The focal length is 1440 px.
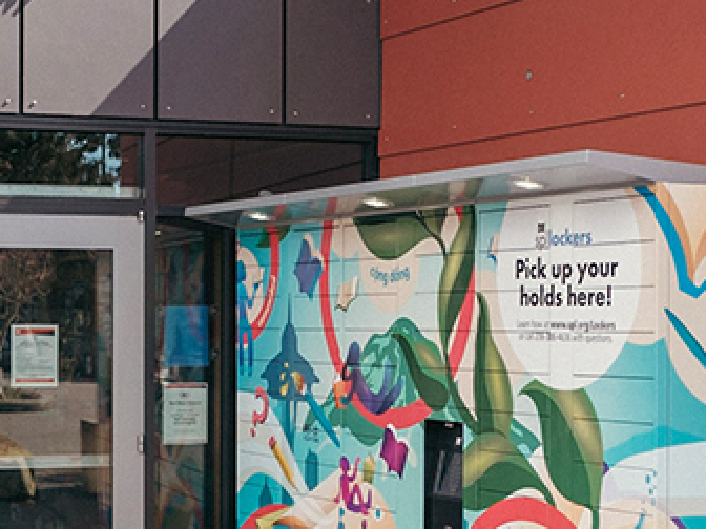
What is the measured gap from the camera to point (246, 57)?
24.3 feet

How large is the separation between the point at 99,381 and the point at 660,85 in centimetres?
300

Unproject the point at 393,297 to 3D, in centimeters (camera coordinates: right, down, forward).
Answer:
(17, 14, 609)

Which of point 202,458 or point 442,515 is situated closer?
point 442,515

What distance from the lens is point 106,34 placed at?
713cm

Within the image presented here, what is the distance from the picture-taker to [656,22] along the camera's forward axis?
6089mm

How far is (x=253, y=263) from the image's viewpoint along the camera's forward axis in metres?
7.00

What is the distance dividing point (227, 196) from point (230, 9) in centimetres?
94

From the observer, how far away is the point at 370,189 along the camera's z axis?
224 inches

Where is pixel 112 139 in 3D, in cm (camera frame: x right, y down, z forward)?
(-121, -63, 722)

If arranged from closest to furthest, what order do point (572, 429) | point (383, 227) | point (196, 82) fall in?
point (572, 429)
point (383, 227)
point (196, 82)

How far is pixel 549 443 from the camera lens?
5.31 meters

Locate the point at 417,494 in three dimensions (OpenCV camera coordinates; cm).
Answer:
(26, 94, 592)

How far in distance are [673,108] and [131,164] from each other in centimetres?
268

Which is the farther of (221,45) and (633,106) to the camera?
(221,45)

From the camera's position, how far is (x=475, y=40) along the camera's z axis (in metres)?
7.03

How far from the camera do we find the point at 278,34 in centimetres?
747

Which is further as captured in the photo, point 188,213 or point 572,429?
point 188,213

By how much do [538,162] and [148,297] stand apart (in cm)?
292

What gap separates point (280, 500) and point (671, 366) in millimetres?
2408

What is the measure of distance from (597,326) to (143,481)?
2.94 metres

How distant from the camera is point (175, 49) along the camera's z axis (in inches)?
286

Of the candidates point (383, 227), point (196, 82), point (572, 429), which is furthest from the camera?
point (196, 82)
